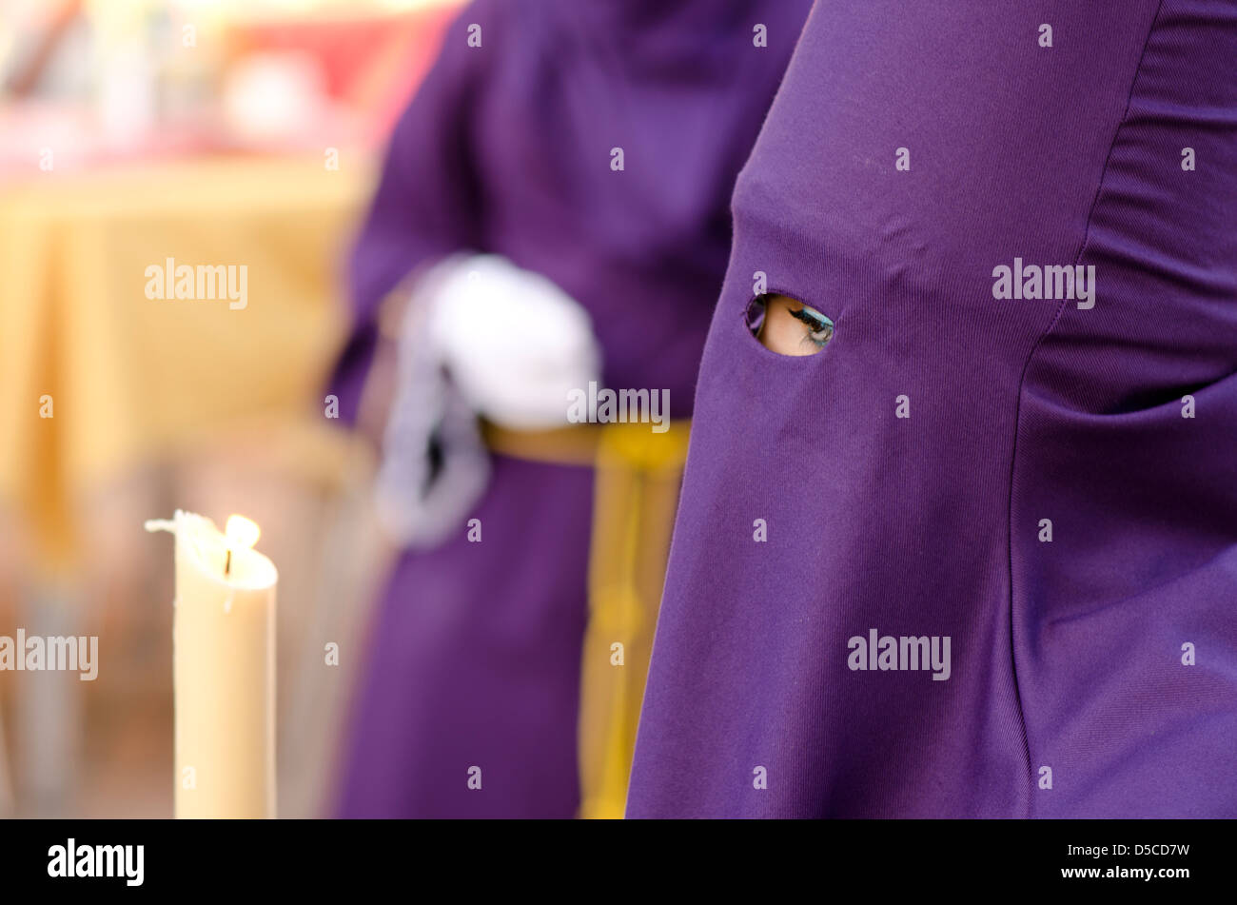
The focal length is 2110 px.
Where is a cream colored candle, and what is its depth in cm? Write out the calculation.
Location: (223, 670)
Opposite edges: (213, 521), (227, 816)
Span in pixels = √((227 − 213)² + (816 − 521)²) = 295 px
Physical span ≈ 14.2 cm
Depth = focal length × physical span ÷ span in pixels = 2110 × 14.2 ÷ 295 = 101.6 cm
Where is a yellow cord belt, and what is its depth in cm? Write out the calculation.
Location: (614, 580)
Opposite edges: (614, 424), (614, 817)
Span in pixels = 817 − 424 = 393 px
Physical span ≈ 32.7 cm
Depth = focal length × physical span ÷ span in pixels = 2110 × 32.7 ÷ 393 = 175.6 cm
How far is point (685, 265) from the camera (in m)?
1.67
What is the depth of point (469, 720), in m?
1.79
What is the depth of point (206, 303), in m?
2.33
